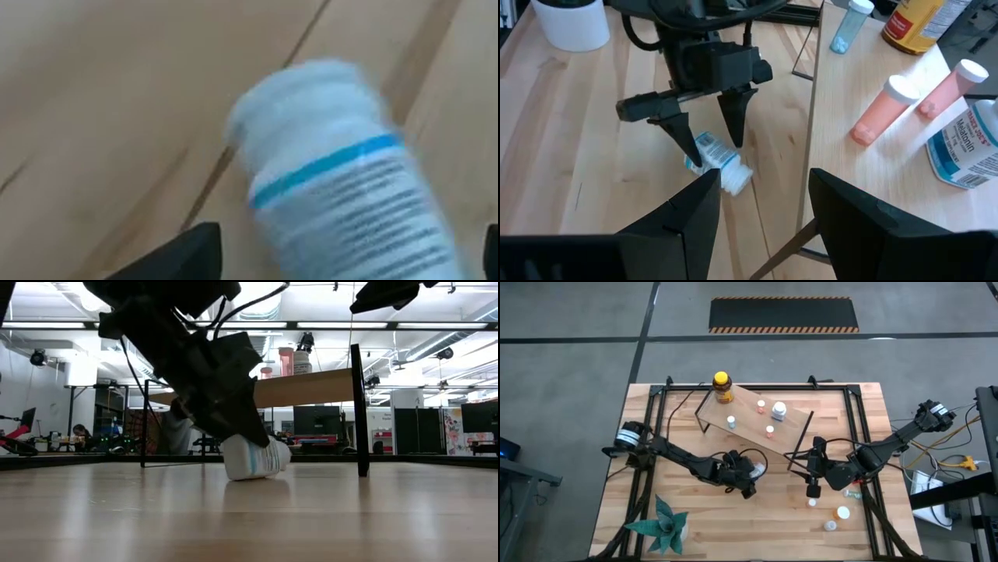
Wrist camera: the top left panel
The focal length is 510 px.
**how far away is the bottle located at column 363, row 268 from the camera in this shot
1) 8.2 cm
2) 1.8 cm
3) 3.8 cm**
1

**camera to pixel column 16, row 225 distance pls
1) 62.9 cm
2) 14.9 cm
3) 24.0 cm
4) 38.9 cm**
2

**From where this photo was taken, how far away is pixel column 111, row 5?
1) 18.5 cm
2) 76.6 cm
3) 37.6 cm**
1

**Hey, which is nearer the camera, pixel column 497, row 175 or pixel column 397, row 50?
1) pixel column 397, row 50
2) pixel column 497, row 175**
2

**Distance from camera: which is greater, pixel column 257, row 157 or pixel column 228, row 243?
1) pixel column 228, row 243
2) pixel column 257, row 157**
1

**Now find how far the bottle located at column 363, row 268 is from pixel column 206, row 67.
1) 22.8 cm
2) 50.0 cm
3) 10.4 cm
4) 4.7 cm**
3

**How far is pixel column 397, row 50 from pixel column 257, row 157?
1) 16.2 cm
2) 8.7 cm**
2

